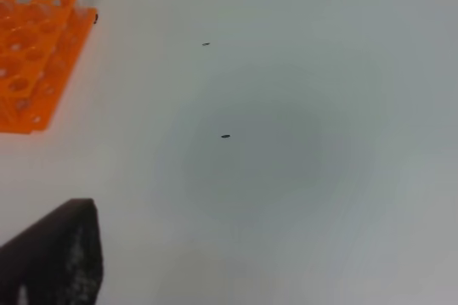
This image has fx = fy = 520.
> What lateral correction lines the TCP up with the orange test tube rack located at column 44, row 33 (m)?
0.202 meters to the left.
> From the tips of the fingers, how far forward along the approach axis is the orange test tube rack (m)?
About 0.375 meters.
